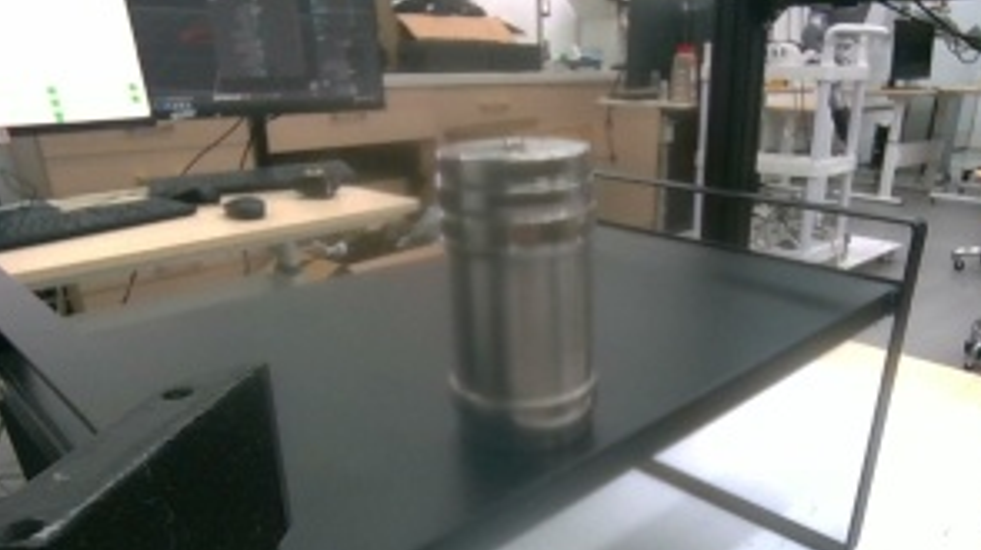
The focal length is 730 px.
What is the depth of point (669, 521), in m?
0.421
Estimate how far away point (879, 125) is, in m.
4.681
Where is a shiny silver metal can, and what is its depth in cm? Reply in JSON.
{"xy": [512, 181], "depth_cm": 16.9}
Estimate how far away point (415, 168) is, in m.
2.744
